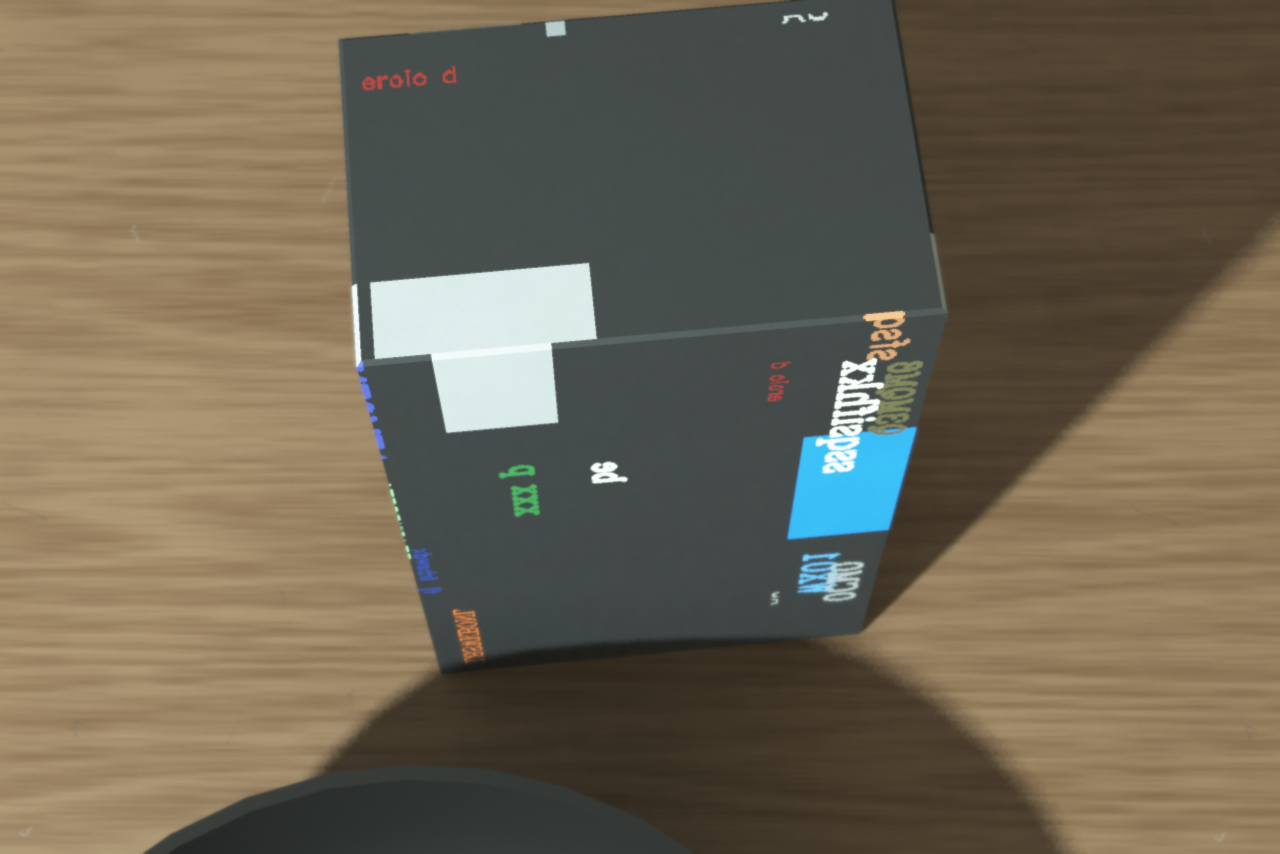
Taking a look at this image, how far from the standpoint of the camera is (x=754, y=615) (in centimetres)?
50.3

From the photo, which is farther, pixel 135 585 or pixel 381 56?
pixel 135 585

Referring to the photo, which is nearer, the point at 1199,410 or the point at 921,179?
the point at 921,179

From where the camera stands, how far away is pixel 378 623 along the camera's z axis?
1.721 feet

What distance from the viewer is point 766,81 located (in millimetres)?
387

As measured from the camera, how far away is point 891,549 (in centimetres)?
53.1

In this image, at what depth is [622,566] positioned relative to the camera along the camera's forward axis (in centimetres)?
46.6

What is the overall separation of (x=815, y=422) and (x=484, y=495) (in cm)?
6.3

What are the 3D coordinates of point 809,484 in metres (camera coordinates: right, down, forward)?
(0.032, 0.011, 0.434)

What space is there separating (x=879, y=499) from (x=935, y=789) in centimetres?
9.4

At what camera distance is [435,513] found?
429 mm

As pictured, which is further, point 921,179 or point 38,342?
point 38,342

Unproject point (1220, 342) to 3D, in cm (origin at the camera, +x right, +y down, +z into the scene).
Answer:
(13.8, -2.0, 55.2)

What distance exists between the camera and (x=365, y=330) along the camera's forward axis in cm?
36.9

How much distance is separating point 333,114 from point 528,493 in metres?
0.185

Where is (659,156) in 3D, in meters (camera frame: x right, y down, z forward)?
(0.003, -0.044, 0.382)

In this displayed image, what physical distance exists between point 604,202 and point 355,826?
0.156 m

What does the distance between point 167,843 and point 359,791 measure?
3.8 centimetres

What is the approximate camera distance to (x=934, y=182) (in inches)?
22.39

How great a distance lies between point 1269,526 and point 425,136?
0.803 ft

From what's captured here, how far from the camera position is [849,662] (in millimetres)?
521
